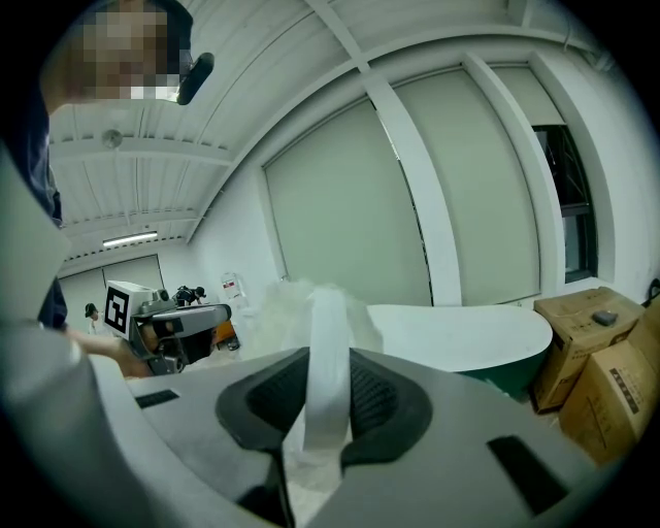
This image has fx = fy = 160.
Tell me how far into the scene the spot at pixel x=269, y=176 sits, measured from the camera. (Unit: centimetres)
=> 174
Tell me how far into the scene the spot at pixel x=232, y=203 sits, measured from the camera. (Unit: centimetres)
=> 199
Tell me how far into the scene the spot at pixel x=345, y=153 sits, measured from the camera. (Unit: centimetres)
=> 124
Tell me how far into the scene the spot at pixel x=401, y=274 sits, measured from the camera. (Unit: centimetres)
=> 125
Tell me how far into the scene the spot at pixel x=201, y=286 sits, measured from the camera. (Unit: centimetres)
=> 345
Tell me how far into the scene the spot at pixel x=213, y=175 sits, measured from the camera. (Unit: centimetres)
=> 184
